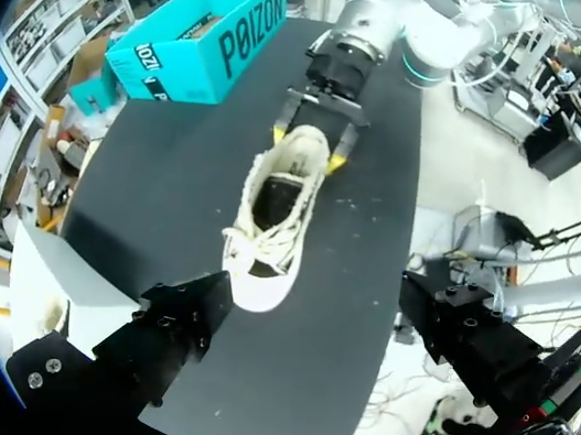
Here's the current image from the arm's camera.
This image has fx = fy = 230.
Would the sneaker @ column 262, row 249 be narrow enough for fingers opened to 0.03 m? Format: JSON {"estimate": false}
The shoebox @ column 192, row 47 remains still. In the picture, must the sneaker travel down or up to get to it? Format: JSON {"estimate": "up"}
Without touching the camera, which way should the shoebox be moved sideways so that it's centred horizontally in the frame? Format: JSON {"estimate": "right"}
